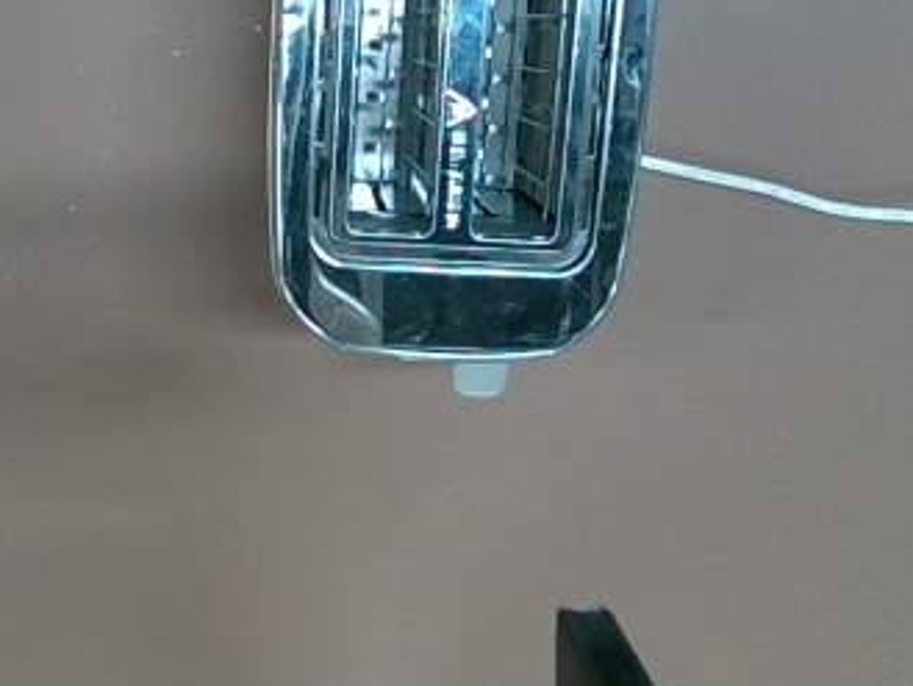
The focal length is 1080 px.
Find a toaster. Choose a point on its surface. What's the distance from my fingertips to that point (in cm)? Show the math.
Where the fingertips would meet: at (241, 632), depth ≈ 16.4 cm
Toaster: at (467, 81), depth ≈ 43.9 cm
Forward = object depth − fingertip depth = 43.9 − 16.4 = 27.5 cm
Right of the fingertips ≈ 7.4 cm
Down from the fingertips ≈ -12.4 cm
Straight-line distance = √(forward² + right² + down²) = √(27.5² + 7.4² + (-12.4)²) = 31.1 cm
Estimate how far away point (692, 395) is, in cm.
65.4
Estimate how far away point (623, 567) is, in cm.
67.5
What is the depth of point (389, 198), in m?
0.513
